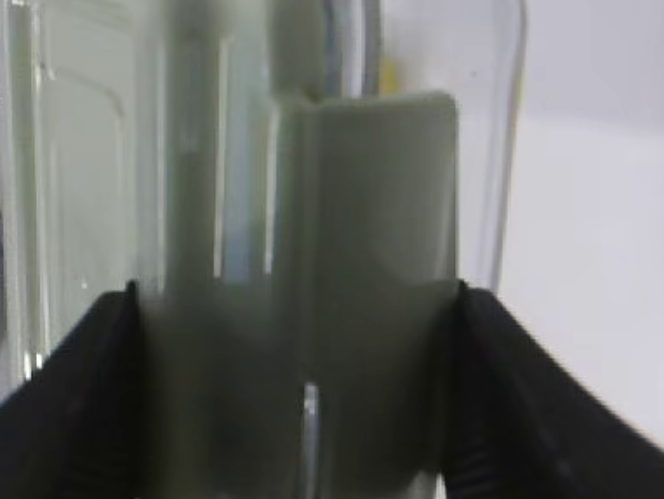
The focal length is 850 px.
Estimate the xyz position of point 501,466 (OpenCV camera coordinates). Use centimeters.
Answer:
(1.7, 2.1, 8.9)

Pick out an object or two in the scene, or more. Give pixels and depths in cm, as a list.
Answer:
- lunch box [192,35]: 9.6 cm

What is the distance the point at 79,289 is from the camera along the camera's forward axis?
0.14 meters

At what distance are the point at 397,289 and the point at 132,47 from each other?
1.80 inches

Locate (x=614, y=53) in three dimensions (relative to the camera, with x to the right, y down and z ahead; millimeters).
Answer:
(82, -57, 247)

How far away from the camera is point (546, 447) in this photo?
8.1 centimetres

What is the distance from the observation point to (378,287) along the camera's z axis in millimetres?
101

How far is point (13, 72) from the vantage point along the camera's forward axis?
0.15 m

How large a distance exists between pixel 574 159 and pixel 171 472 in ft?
0.60

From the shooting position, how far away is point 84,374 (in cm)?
9.2

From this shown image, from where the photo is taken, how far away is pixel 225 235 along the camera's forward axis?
102mm

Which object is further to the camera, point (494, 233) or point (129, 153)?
point (494, 233)

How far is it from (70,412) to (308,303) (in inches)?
1.11

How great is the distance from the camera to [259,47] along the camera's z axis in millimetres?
93

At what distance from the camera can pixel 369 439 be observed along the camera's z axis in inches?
4.21

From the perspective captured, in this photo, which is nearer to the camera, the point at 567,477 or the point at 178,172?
the point at 567,477

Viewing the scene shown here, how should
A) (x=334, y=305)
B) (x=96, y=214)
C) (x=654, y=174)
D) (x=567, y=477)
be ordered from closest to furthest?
(x=567, y=477) → (x=334, y=305) → (x=96, y=214) → (x=654, y=174)
